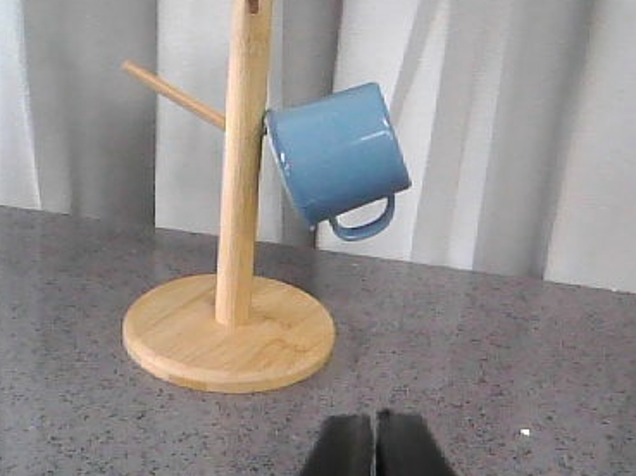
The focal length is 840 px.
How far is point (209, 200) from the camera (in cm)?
69.8
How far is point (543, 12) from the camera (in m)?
0.599
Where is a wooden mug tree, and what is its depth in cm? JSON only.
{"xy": [228, 330], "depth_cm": 52.5}
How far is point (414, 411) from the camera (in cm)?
49.2
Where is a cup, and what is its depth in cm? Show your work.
Location: (335, 145)
Edge pixels: (285, 185), (399, 147)
Apparent size = sqrt((399 - 285)**2 + (185 - 147)**2) = 120 px
Real size ~ 6.7 cm
Depth = focal length * real size / apparent size = 840 * 6.7 / 120 = 46.9 cm
